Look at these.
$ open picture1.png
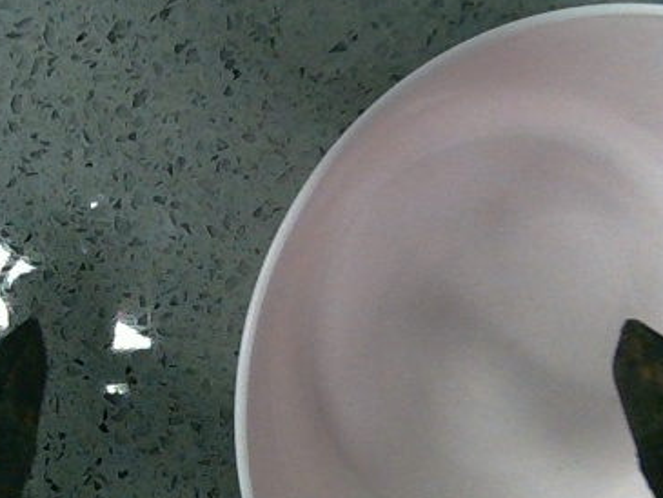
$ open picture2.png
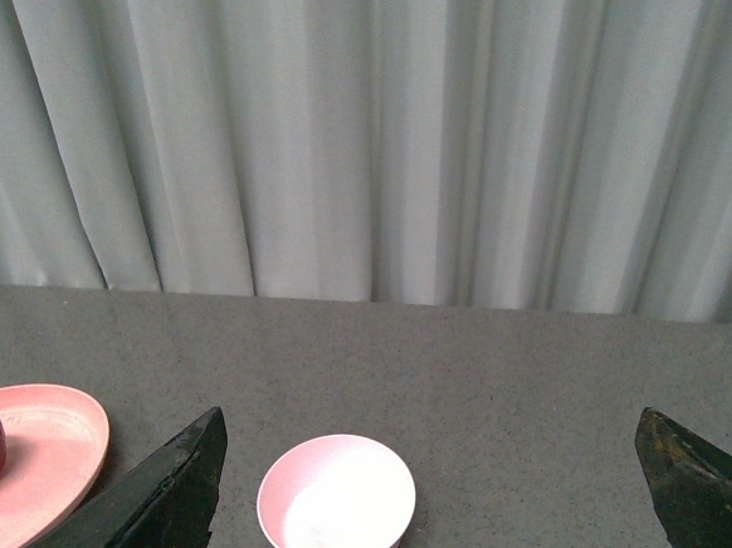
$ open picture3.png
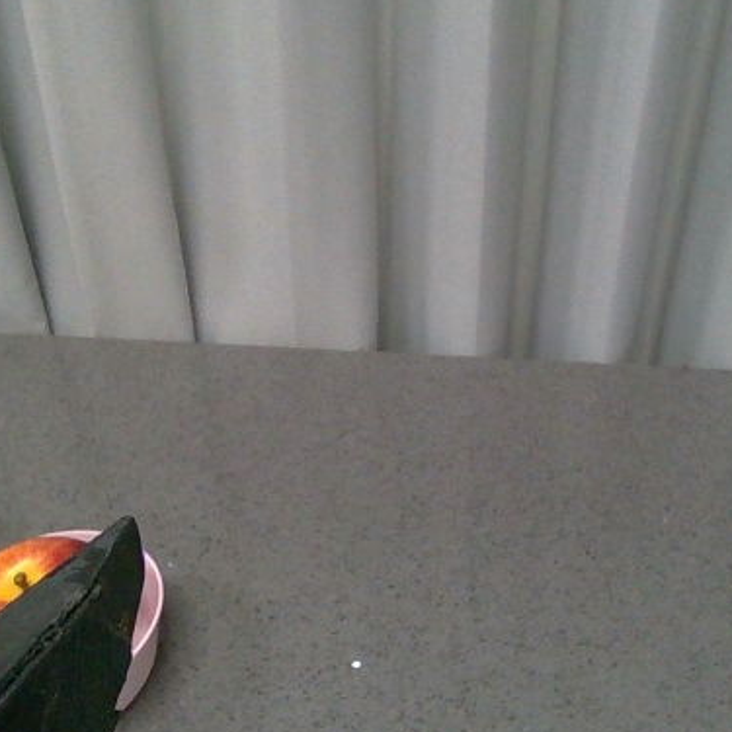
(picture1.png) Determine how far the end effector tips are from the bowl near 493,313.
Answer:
Approximately 5.9 cm
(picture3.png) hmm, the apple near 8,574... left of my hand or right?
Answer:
Left
